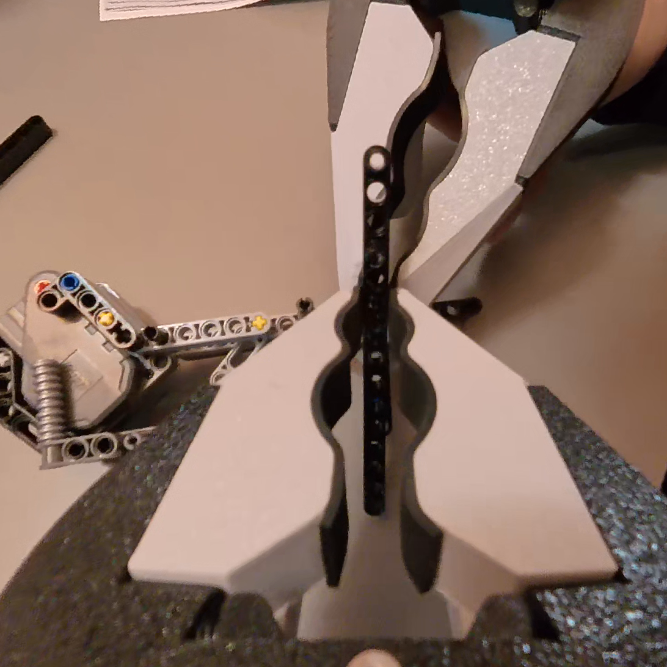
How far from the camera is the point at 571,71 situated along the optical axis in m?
0.135

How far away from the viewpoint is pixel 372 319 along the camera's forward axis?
146mm

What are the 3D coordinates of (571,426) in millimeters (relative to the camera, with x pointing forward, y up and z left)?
(83, -17, -43)

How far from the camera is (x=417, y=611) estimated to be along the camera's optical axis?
162 mm

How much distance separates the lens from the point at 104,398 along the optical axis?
0.529 feet

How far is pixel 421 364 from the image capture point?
10.1 cm

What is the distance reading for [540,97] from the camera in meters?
0.138

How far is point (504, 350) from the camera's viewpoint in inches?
7.84

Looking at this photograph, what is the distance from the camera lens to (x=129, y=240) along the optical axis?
228mm

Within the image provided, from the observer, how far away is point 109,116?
0.258 metres

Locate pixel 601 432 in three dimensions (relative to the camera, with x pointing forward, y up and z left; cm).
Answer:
(18.3, -3.9, -10.6)
